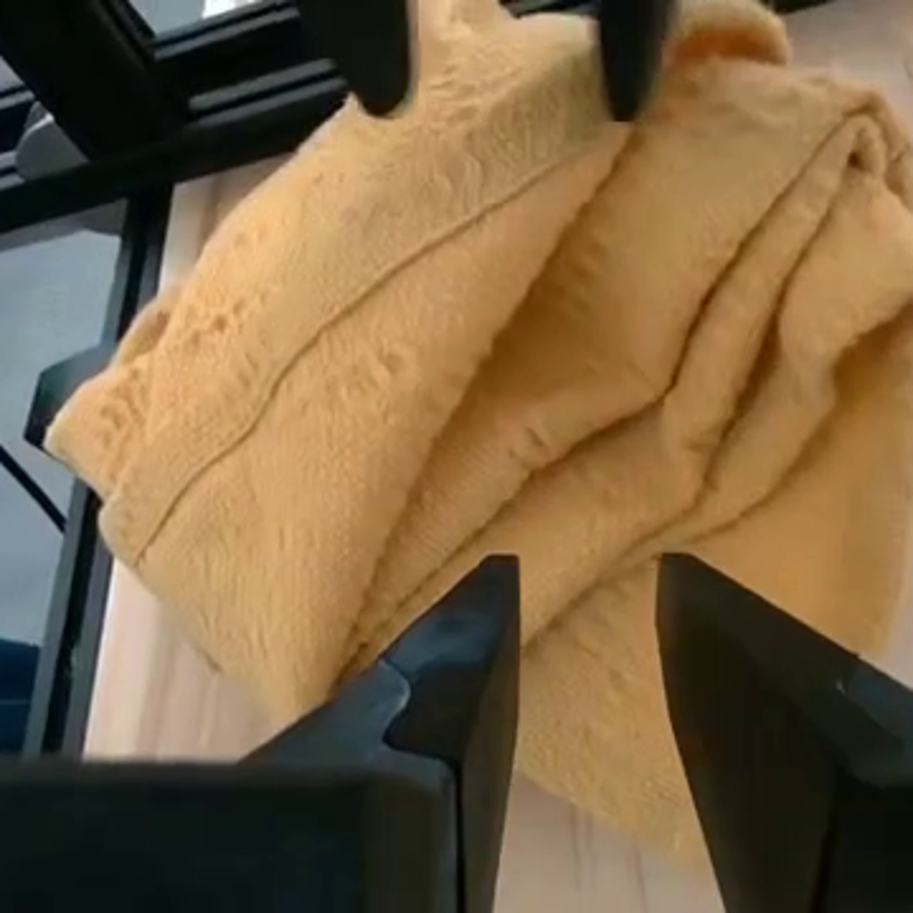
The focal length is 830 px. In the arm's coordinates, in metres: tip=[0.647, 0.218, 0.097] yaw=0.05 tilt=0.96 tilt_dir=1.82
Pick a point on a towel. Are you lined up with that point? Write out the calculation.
Towel: at (584, 543)
Spot straight below the gripper: (678, 749)
Error right in the picture ≈ -0.010 m
Error up in the picture ≈ 0.027 m
Picture right, in the arm's axes = (cos(yaw), sin(yaw)) = (cos(0.05), sin(0.05)) = (0.999, 0.050)
Picture up, in the arm's axes = (-sin(yaw), cos(yaw)) = (-0.050, 0.999)
Move = error right × picture right + error up × picture up = -0.010 × (0.999, 0.050) + 0.027 × (-0.050, 0.999) = (-0.011, 0.026) m
Goal = tip + move = (0.647, 0.218) + (-0.011, 0.026) = (0.636, 0.244) m
Length of the move = √((-0.011)² + 0.026²) = 0.028 m
Lined up (within 0.02 m)? 0.028 ≥ 0.02, so no
